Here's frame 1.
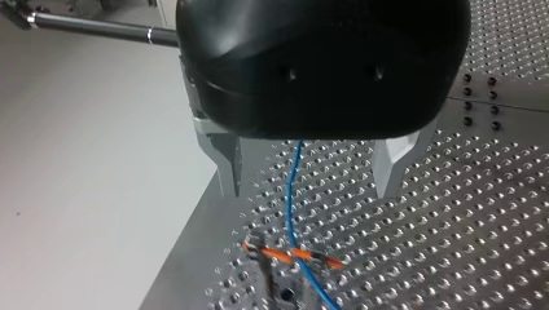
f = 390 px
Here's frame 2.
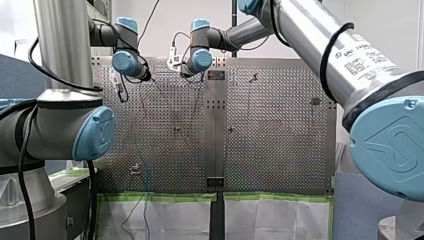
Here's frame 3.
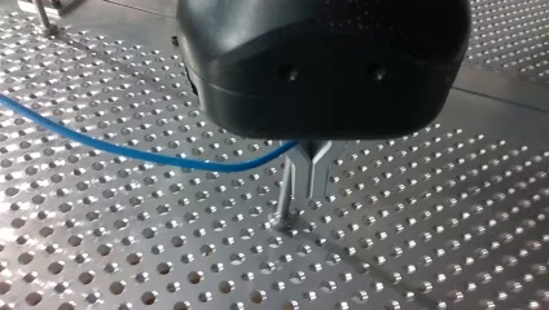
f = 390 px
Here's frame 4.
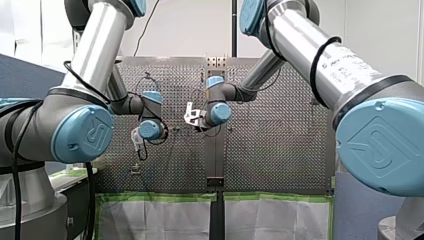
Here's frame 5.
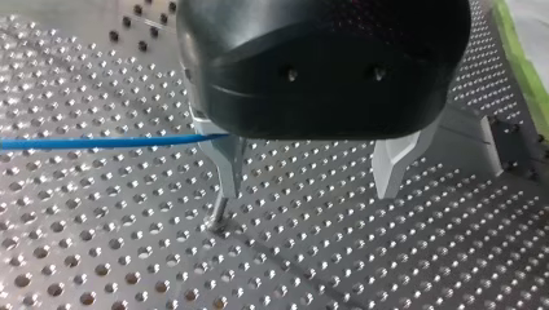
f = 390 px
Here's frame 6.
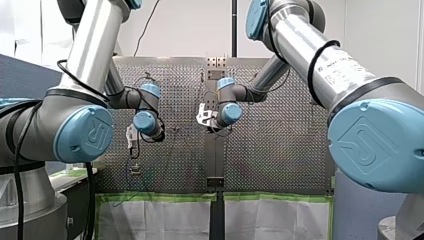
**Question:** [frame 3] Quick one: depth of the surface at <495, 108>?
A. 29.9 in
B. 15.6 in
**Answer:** B. 15.6 in

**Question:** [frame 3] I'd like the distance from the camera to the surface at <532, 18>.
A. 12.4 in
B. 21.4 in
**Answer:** B. 21.4 in

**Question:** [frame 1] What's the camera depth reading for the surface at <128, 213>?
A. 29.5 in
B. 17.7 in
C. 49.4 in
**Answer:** C. 49.4 in

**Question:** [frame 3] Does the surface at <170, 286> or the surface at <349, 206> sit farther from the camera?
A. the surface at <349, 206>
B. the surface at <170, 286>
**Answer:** A. the surface at <349, 206>

